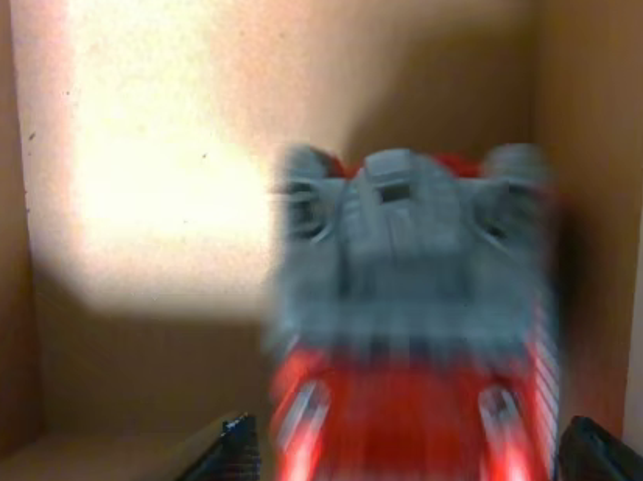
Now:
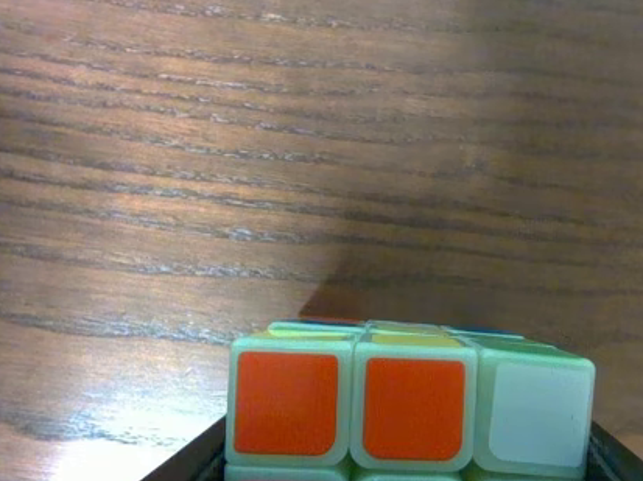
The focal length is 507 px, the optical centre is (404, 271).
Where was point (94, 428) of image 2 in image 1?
out of view
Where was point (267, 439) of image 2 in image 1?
moved
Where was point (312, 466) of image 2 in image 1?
out of view
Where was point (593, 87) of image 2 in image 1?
out of view
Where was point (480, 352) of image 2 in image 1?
out of view
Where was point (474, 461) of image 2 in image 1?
out of view
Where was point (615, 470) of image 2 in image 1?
on the gripper
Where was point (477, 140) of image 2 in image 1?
out of view
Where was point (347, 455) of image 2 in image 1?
out of view
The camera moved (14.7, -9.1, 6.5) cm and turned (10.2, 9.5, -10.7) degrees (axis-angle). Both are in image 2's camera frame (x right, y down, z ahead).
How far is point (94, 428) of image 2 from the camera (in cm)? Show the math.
In image 1: out of view, so can't triangulate
Estimated depth ≈ 12.4 cm
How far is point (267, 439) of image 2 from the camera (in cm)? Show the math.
In image 1: it moved, so can't triangulate
Estimated depth ≈ 7.3 cm
